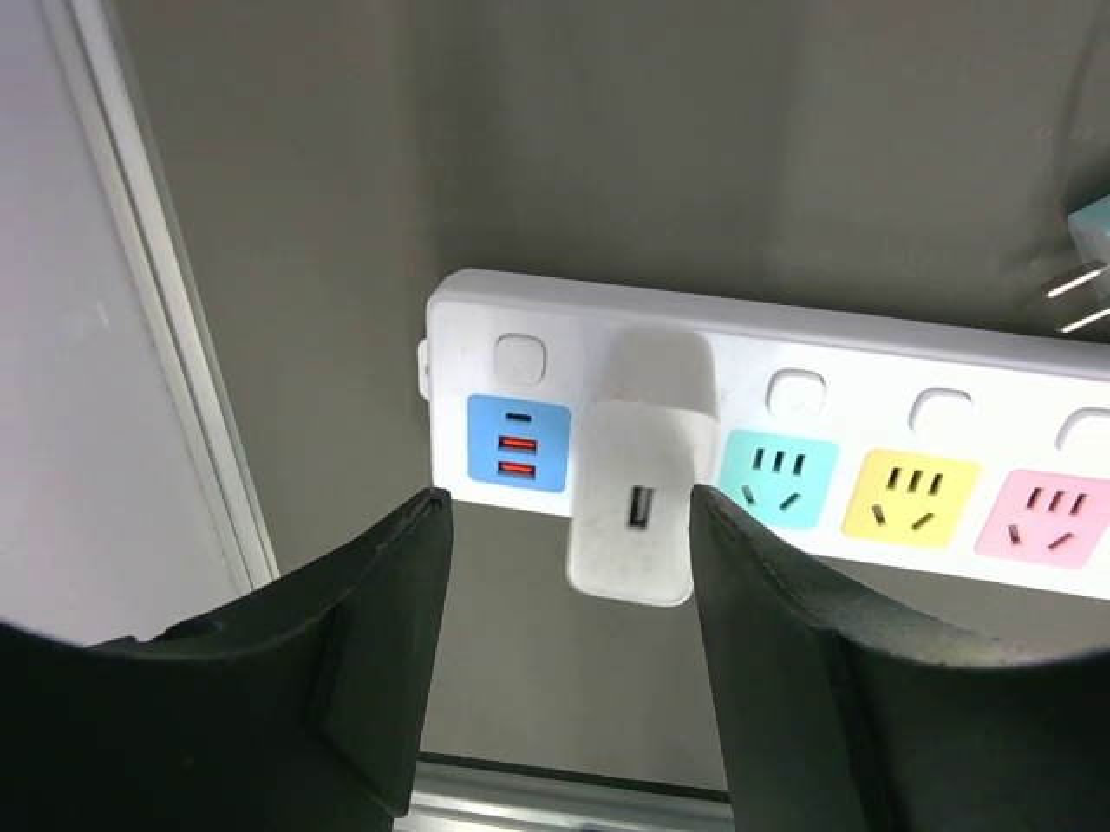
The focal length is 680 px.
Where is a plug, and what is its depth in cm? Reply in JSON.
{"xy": [649, 429], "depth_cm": 15.1}
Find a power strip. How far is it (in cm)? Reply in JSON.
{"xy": [892, 442], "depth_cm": 20.3}
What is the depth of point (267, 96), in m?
0.215
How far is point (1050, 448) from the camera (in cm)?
19.5
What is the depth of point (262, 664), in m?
0.062
